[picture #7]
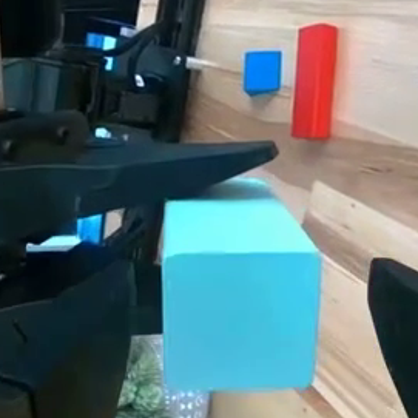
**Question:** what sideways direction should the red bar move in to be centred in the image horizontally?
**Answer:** left

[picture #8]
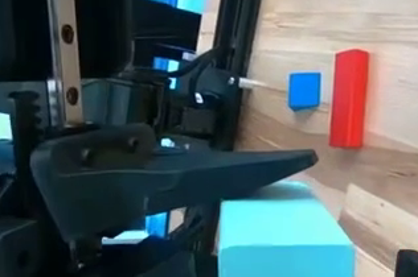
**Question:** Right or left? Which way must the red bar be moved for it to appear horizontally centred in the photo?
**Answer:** left

